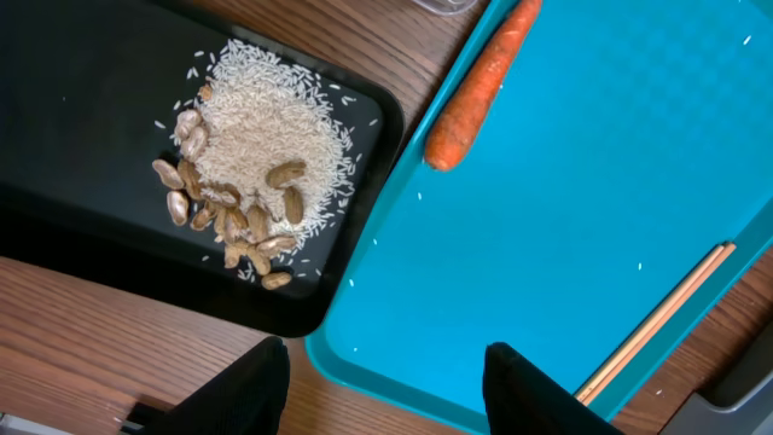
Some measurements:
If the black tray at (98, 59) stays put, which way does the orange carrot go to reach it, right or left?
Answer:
left
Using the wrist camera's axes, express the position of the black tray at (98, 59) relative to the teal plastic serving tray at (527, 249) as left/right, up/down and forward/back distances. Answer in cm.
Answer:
29.5 left, 12.5 up, 7.1 back
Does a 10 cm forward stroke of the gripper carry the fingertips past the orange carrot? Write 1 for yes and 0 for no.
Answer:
0
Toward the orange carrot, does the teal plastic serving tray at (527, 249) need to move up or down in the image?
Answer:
up
